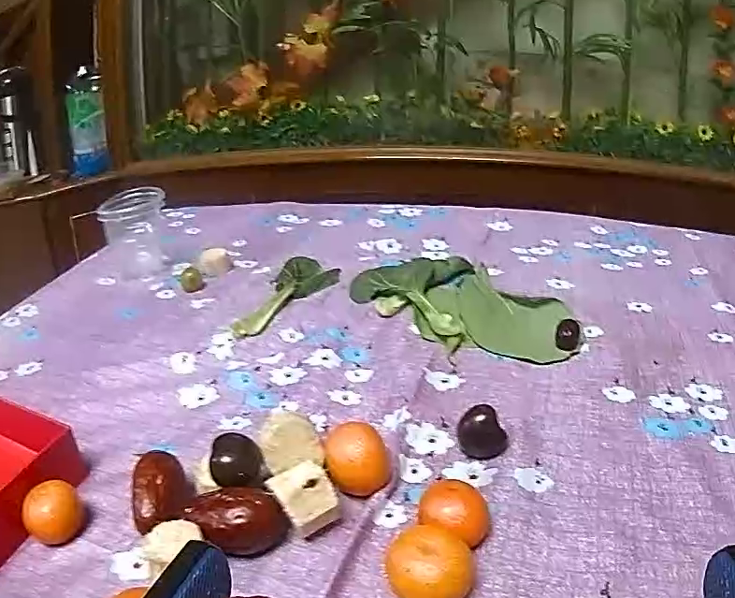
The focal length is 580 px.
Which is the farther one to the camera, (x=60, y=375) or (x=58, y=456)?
(x=60, y=375)

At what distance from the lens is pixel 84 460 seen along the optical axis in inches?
12.32

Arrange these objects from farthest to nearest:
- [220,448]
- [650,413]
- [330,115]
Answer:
[330,115]
[650,413]
[220,448]

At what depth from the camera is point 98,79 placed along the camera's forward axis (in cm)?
142.6

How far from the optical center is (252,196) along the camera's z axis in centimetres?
146.6

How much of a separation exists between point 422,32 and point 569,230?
2.914 ft

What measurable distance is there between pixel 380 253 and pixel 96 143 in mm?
1248

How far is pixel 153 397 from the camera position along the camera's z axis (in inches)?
14.75

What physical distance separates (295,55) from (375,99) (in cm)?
23.8

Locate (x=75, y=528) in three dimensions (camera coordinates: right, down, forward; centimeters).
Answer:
(-15.4, 10.8, 24.9)

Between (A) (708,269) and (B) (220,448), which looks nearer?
(B) (220,448)

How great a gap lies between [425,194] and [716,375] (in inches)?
42.44

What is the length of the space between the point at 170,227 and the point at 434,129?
0.84 meters

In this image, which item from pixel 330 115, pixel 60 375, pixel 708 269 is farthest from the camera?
pixel 330 115

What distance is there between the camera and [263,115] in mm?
1450

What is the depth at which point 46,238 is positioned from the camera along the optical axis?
1.46 meters

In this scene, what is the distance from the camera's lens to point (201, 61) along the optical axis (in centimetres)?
144.7

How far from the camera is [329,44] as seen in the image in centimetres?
134.8

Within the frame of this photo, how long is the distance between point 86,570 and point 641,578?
0.26m

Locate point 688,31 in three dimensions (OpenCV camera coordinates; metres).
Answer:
(0.774, -0.722, 1.191)

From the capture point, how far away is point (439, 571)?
20.0 centimetres

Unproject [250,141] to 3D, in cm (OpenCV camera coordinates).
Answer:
(-31.8, -41.8, 146.7)

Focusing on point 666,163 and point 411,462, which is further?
point 666,163
